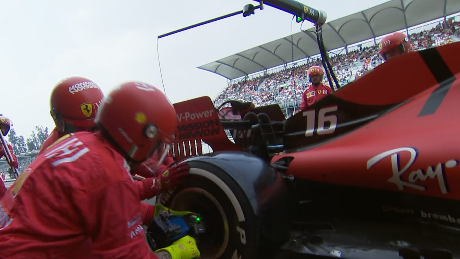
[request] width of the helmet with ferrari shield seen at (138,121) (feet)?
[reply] 0.8 feet
